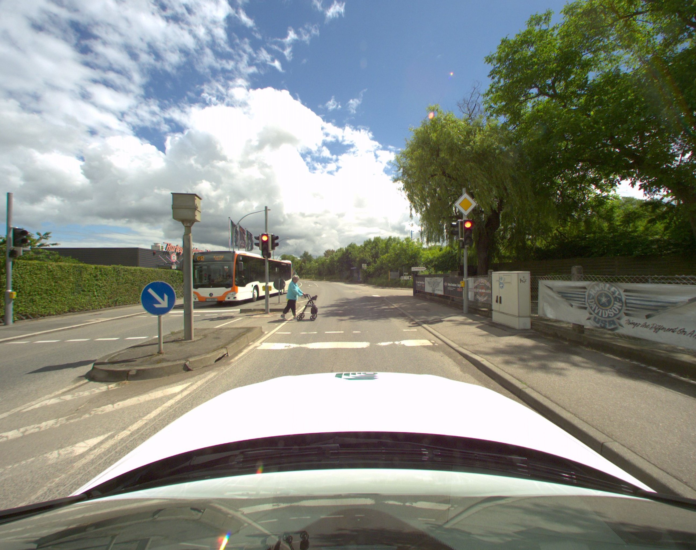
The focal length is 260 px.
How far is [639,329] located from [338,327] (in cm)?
609

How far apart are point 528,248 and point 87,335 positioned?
905 inches

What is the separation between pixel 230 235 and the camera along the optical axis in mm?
28806

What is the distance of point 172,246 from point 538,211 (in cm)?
3415

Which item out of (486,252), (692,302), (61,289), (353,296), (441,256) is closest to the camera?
(692,302)

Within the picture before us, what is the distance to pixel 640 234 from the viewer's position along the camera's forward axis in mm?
13695

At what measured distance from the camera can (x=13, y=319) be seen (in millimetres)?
8431

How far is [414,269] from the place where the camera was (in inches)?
1317

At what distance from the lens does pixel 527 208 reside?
603 inches

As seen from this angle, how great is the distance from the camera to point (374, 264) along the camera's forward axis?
43346 millimetres

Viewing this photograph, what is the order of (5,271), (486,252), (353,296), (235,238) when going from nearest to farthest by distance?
(5,271) → (353,296) → (486,252) → (235,238)

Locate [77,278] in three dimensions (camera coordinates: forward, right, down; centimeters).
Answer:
(1077, -1138, 20)

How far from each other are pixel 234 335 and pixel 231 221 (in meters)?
26.5

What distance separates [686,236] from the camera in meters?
10.4

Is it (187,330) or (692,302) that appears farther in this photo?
(187,330)

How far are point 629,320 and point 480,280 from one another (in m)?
4.50

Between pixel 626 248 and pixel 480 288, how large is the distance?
391 inches

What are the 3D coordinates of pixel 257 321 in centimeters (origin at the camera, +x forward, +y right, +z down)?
(872, -319, 159)

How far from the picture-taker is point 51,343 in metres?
6.40

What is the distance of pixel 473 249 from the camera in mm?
21385

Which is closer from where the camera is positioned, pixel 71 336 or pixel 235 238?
pixel 71 336

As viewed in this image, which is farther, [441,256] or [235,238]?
[441,256]

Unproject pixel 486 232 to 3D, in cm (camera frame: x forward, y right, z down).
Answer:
(1850, 951, -290)
